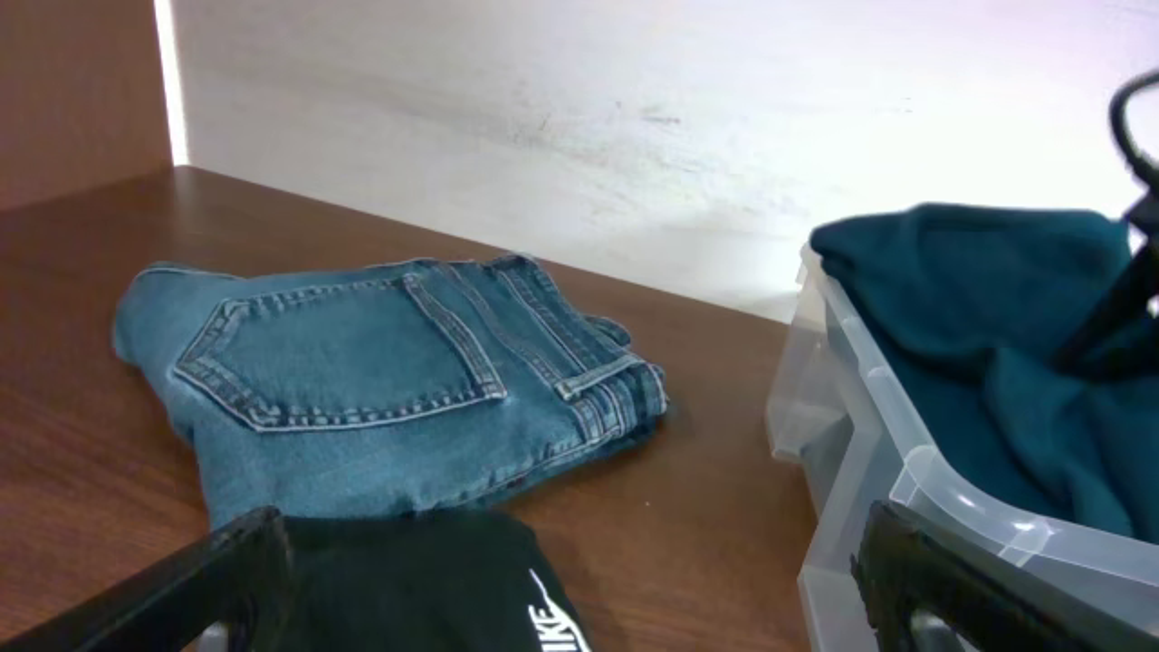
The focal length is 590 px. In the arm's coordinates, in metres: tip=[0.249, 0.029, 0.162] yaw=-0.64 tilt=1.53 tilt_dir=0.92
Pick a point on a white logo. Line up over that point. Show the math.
White logo: at (553, 622)
Going straight down, the gripper lands: below the image
Offset right in the image ≈ 0.018 m
Offset up in the image ≈ 0.080 m
Image right, in the arm's axes = (cos(yaw), sin(yaw)) = (cos(-0.64), sin(-0.64)) = (0.802, -0.597)
Image up, in the arm's axes = (-sin(yaw), cos(yaw)) = (0.597, 0.802)
Move = offset right × image right + offset up × image up = 0.018 × (0.802, -0.597) + 0.080 × (0.597, 0.802) = (0.062, 0.053) m
Target = tip + move = (0.249, 0.029) + (0.062, 0.053) = (0.311, 0.082) m
Distance to move = √(0.062² + 0.053²) = 0.082 m
Lined up to begin with (within 0.02 m)? 0.082 ≥ 0.02, so no
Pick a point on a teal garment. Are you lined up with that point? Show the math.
Teal garment: at (975, 283)
Going straight down, the gripper lands: below the image
Offset right in the image ≈ 0.223 m
Offset up in the image ≈ 0.226 m
Image right, in the arm's axes = (cos(yaw), sin(yaw)) = (cos(-0.64), sin(-0.64)) = (0.802, -0.597)
Image up, in the arm's axes = (-sin(yaw), cos(yaw)) = (0.597, 0.802)
Move = offset right × image right + offset up × image up = 0.223 × (0.802, -0.597) + 0.226 × (0.597, 0.802) = (0.314, 0.048) m
Target = tip + move = (0.249, 0.029) + (0.314, 0.048) = (0.563, 0.077) m
Distance to move = √(0.314² + 0.048²) = 0.318 m
Lined up (within 0.02 m)? 0.318 ≥ 0.02, so no
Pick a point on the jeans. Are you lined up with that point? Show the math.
Jeans: at (384, 390)
Going straight down, the gripper lands: below the image
Offset right in the image ≈ -0.080 m
Offset up in the image ≈ 0.189 m
Image right, in the arm's axes = (cos(yaw), sin(yaw)) = (cos(-0.64), sin(-0.64)) = (0.802, -0.597)
Image up, in the arm's axes = (-sin(yaw), cos(yaw)) = (0.597, 0.802)
Move = offset right × image right + offset up × image up = -0.080 × (0.802, -0.597) + 0.189 × (0.597, 0.802) = (0.049, 0.199) m
Target = tip + move = (0.249, 0.029) + (0.049, 0.199) = (0.298, 0.228) m
Distance to move = √(0.049² + 0.199²) = 0.205 m
Lined up (within 0.02 m)? 0.205 ≥ 0.02, so no
